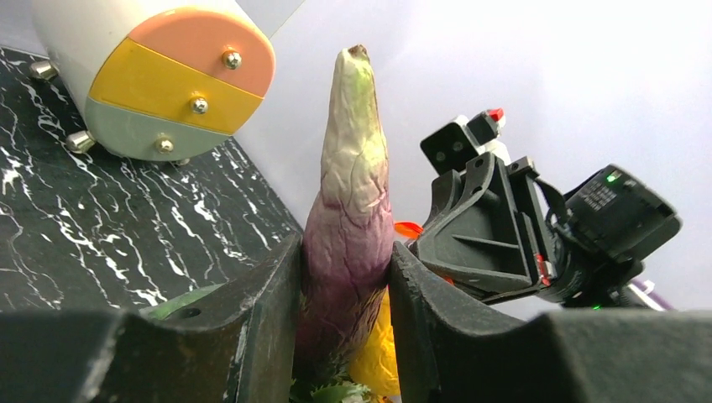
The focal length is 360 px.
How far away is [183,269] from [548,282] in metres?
0.40

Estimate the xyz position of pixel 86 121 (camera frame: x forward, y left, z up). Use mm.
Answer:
(397, 292, 93)

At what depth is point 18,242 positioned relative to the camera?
32.4 cm

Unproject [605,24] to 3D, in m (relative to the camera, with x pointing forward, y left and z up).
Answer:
(0.598, -0.428, 0.301)

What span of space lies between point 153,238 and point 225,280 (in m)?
0.11

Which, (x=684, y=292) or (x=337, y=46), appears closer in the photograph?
(x=684, y=292)

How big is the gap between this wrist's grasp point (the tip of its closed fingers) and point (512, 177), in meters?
0.17

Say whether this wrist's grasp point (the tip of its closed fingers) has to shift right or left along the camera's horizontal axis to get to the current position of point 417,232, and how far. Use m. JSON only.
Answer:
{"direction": "right", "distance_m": 0.041}

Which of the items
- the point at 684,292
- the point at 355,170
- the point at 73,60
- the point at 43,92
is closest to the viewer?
the point at 355,170

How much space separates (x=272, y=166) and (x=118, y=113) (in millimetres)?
431

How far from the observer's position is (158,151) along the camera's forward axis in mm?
483

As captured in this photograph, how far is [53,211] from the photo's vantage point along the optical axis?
1.206 feet

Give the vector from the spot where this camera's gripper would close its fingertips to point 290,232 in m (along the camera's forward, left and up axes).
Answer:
(0.562, 0.114, -0.036)

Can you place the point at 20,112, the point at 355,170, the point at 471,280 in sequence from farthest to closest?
the point at 20,112 > the point at 471,280 > the point at 355,170

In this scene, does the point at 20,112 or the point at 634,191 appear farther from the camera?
the point at 20,112

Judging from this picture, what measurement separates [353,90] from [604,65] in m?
0.70

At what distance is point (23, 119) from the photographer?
16.22 inches

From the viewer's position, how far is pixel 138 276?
39.4 centimetres

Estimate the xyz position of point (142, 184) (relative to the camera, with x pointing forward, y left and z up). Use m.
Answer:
(0.489, 0.281, 0.028)

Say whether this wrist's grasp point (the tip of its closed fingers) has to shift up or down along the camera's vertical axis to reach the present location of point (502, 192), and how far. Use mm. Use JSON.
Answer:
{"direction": "up", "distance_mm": 27}

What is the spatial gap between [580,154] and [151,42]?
0.66 metres

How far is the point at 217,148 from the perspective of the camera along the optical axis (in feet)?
2.34

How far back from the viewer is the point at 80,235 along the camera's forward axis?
373 mm

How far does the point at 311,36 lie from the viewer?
2.544 ft

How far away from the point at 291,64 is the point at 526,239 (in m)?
0.70

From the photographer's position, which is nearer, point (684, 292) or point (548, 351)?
point (548, 351)

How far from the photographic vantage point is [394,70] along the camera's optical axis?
0.72 m
